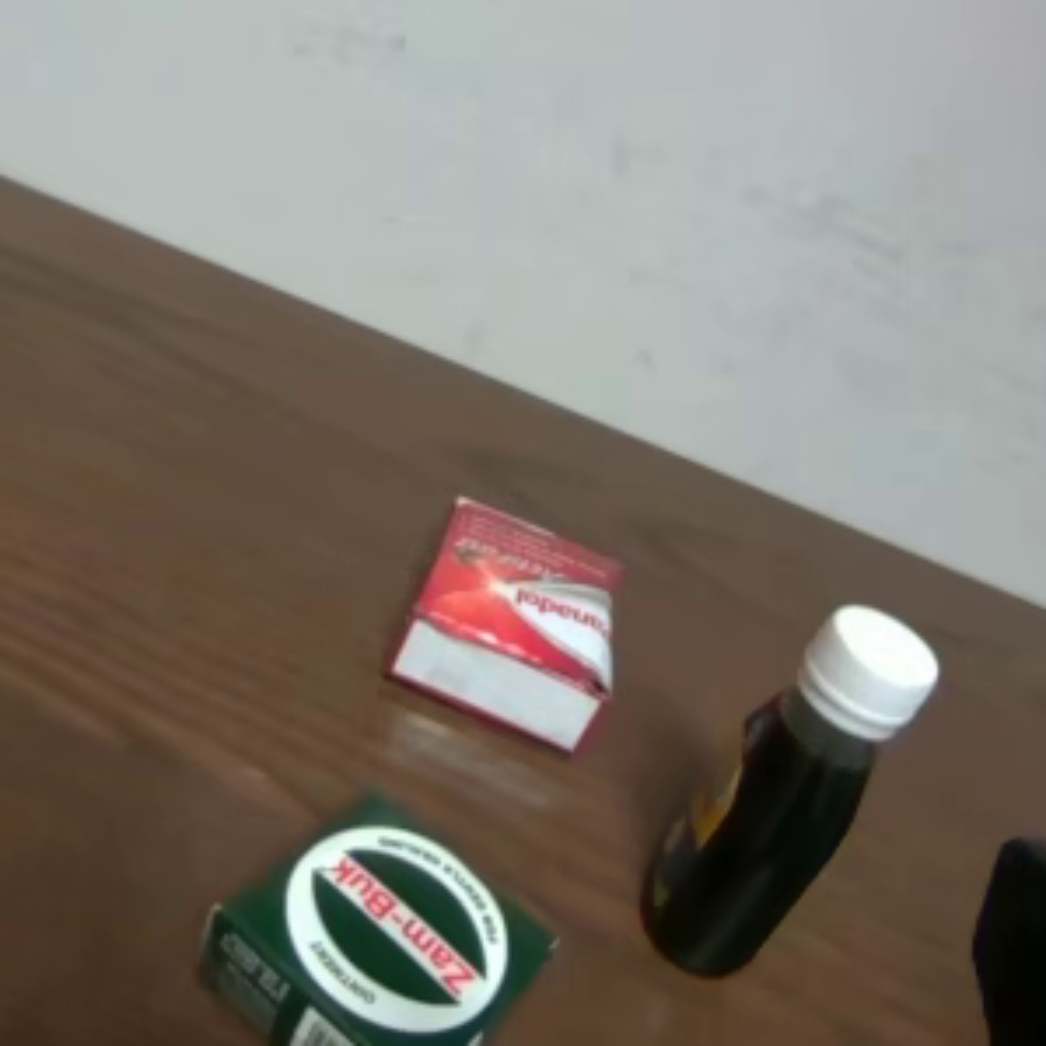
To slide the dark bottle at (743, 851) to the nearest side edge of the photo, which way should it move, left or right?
Right

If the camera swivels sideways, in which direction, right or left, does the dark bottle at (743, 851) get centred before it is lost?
Right

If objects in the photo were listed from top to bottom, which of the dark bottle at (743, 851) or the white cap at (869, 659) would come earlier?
The white cap

